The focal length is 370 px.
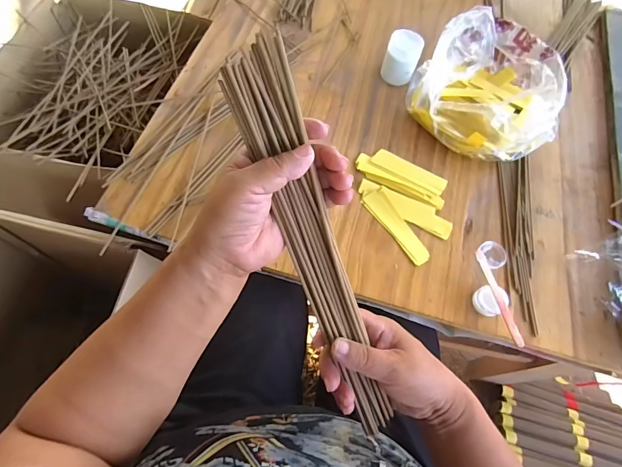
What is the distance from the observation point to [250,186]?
0.239 m

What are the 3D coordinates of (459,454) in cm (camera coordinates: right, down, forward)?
(12.0, 17.8, 29.4)

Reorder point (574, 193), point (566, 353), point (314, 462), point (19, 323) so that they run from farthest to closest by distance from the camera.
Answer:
point (19, 323) > point (574, 193) > point (566, 353) > point (314, 462)

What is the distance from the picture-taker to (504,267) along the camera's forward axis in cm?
49.3

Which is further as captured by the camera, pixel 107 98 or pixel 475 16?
pixel 107 98

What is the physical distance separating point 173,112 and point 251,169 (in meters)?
0.385

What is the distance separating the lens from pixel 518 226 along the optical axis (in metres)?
0.520

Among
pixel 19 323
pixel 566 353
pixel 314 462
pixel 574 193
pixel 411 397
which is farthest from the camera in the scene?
pixel 19 323

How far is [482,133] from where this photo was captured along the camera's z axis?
52.0 centimetres

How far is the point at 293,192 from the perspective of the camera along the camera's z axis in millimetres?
269

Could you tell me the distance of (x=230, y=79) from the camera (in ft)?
0.796

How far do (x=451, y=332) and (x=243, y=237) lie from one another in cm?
35.0

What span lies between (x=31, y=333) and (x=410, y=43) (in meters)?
0.802

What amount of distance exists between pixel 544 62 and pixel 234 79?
0.544 meters

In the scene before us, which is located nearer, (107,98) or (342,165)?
(342,165)

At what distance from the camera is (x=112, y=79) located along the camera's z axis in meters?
0.660

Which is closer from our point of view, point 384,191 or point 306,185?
point 306,185

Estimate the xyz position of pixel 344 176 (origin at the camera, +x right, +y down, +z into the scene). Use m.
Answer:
(0.024, -0.041, 0.259)

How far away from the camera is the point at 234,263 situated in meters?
0.262

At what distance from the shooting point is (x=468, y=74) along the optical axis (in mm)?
615

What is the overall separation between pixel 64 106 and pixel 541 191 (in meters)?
0.782

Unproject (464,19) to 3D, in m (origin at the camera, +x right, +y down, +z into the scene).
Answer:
(0.240, -0.335, 0.571)

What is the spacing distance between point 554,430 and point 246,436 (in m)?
0.754
